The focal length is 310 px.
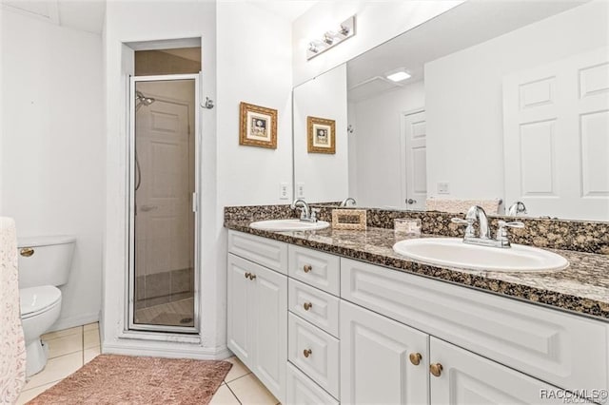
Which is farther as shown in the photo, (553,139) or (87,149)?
(87,149)

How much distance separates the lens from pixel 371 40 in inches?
68.9

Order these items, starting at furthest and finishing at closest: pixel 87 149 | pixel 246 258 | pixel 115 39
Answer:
1. pixel 87 149
2. pixel 115 39
3. pixel 246 258

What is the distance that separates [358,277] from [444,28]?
1.22m

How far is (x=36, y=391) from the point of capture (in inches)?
63.2

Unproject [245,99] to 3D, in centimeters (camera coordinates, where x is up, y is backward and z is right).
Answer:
(70, -206, -39)

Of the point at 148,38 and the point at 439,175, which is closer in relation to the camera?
the point at 439,175

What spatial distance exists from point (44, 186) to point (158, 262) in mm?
1115

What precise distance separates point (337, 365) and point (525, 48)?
136cm

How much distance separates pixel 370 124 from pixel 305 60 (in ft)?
2.66

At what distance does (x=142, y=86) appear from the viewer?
2.08 metres

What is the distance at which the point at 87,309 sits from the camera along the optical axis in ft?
8.01

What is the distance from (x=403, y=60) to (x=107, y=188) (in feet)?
6.45

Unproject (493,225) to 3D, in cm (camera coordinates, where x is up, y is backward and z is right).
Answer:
(-9, -120, 74)

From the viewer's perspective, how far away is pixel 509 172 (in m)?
1.19

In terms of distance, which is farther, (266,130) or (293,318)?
(266,130)

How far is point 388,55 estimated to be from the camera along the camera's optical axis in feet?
5.42

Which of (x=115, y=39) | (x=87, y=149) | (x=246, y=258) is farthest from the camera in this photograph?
(x=87, y=149)

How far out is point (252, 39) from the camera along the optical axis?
6.89 ft

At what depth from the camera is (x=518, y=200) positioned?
1.17 metres

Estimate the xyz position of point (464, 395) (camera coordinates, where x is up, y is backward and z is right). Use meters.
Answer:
(-0.48, -0.75, 0.39)

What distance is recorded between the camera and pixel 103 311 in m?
2.16

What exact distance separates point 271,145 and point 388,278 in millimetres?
1477
